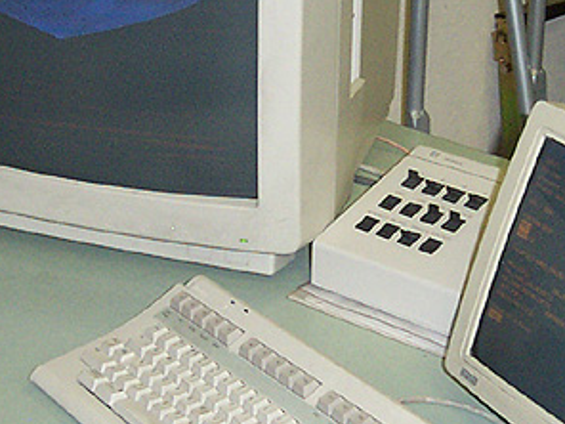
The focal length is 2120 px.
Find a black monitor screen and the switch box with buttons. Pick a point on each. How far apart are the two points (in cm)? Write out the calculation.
Black monitor screen: at (83, 31), depth: about 207.1 cm
Switch box with buttons: at (409, 239), depth: about 209.5 cm
Difference across the image: about 37.7 cm
Depth difference = 209.5 - 207.1 = 2.4 cm
Total distance = sqrt(difference across the image^2 + depth difference^2) = sqrt(37.7^2 + 2.4^2) = 37.8 cm
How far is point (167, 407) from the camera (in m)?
1.87
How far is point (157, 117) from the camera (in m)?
2.09
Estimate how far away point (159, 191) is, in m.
2.12
